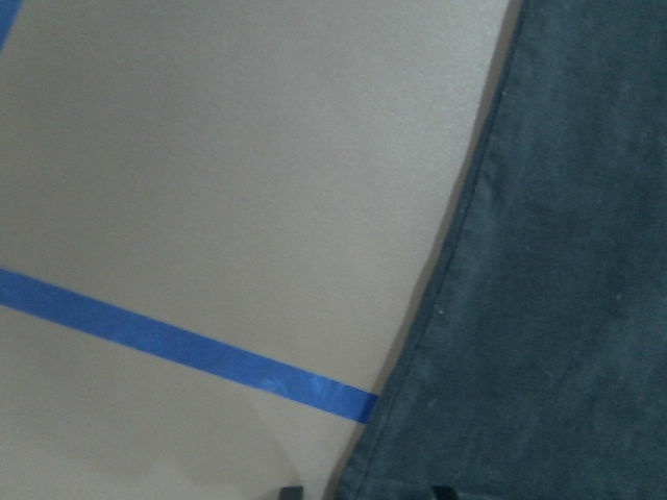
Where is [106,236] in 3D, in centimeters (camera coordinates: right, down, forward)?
(-6.6, -0.5, 14.1)

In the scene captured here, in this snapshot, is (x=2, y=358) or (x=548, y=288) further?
(x=548, y=288)

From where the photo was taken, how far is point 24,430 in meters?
0.139

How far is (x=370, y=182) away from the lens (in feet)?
0.509

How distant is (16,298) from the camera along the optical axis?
0.450ft

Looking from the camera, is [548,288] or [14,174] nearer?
[14,174]

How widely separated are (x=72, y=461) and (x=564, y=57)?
0.665 feet

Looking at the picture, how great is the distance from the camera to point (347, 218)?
6.07 inches

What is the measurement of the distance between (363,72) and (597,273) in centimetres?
10.6

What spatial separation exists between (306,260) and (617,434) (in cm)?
12.8

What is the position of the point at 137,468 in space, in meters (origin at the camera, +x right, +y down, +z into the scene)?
(-0.059, 0.064, 0.144)

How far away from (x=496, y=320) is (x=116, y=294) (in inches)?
4.75

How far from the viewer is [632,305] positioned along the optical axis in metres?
0.172

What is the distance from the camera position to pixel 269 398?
0.496ft

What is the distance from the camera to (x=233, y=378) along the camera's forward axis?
14.9 centimetres

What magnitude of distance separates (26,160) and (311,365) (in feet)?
0.335

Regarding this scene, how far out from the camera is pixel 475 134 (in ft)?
0.528

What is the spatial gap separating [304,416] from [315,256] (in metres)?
0.051

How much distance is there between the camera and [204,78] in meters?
0.145

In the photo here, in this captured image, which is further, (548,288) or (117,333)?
(548,288)

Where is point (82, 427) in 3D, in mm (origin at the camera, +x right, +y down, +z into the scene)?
(-73, 51, 141)
